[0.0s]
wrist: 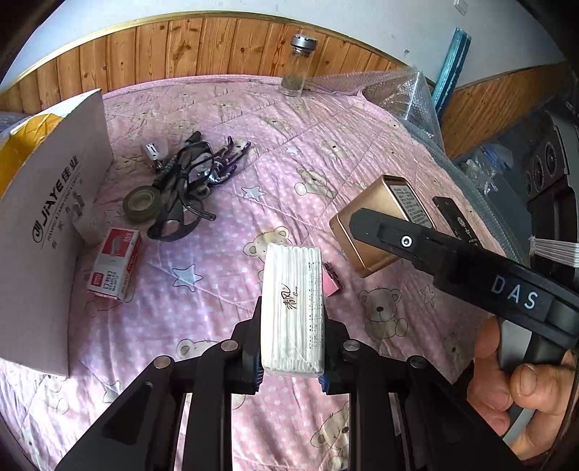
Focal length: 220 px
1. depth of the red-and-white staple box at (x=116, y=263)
That's 6 inches.
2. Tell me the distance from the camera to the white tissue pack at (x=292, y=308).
Roughly 3 inches from the viewpoint.
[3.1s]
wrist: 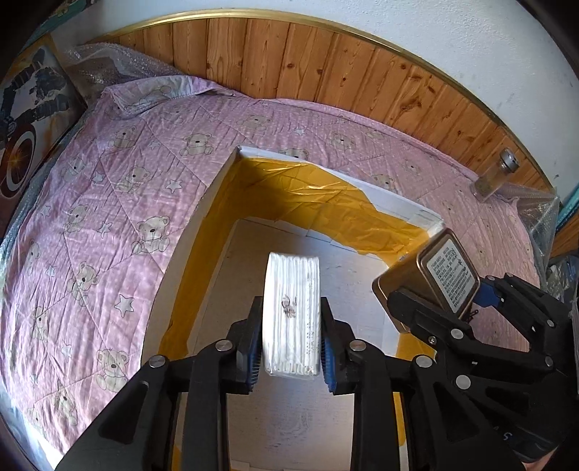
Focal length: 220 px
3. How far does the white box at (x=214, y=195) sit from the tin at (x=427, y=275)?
Close to 6 inches.
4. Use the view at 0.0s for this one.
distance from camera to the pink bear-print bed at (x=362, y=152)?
Depth: 16 inches.
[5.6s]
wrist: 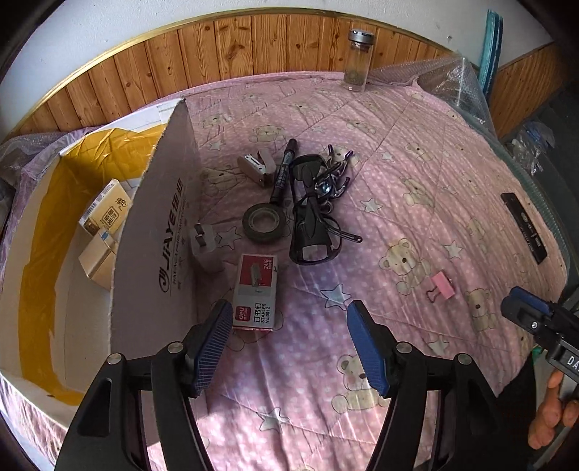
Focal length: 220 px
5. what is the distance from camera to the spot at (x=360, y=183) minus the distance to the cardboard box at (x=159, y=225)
Around 6 inches deeper.
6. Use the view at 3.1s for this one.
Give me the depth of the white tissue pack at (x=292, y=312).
It's about 4 inches away.
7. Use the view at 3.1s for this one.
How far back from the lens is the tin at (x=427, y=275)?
The camera is 4 inches from the tin at (x=427, y=275).
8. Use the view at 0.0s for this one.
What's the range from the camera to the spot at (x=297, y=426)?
Its depth is about 5 inches.
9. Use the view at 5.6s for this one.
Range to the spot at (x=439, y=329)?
About 7 inches.
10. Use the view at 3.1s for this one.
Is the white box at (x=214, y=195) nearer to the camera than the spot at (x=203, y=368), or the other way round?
The nearer one is the spot at (x=203, y=368).
